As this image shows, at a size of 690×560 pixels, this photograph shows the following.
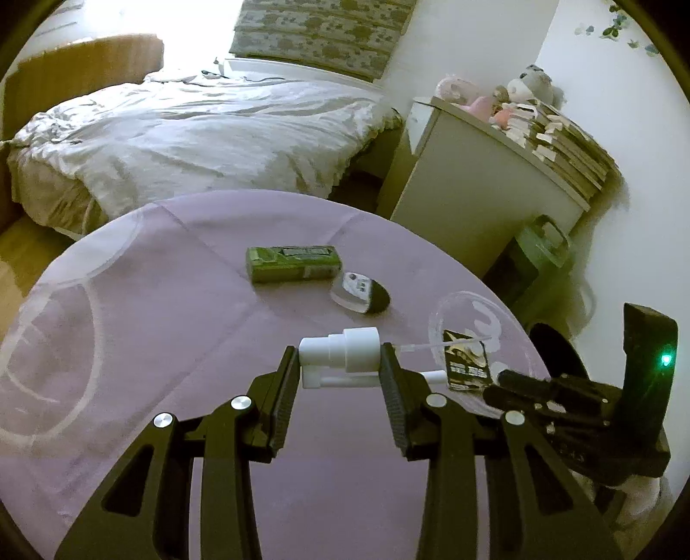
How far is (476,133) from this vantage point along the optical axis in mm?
535

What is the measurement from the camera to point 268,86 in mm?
1343

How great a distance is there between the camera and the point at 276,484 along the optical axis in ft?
0.384

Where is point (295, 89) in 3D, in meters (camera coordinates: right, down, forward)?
(-0.275, -1.235, 1.304)

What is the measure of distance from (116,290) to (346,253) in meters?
0.223

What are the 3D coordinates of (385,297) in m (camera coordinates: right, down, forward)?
(0.042, 0.009, 0.238)

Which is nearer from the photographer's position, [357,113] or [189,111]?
[189,111]

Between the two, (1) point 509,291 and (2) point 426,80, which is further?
(2) point 426,80

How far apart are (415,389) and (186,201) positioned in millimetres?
285

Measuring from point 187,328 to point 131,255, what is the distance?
0.096 m

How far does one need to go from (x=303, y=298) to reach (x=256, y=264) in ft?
0.158

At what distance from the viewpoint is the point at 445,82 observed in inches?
46.69

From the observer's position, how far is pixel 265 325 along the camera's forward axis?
19.1 centimetres

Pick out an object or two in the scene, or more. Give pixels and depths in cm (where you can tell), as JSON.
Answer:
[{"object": "green gum pack", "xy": [293, 263], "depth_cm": 21.9}, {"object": "white duvet", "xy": [194, 142], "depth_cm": 47.4}, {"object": "purple tablecloth", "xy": [130, 345], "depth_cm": 13.7}, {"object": "green container", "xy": [539, 254], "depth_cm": 52.0}, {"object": "white cabinet", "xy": [475, 207], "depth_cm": 66.8}, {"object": "clear-and-dark oval packet", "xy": [360, 293]}]

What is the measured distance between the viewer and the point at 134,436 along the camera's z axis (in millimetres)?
102

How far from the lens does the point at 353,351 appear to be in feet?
0.386

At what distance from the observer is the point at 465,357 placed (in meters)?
0.228

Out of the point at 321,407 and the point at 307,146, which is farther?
the point at 307,146
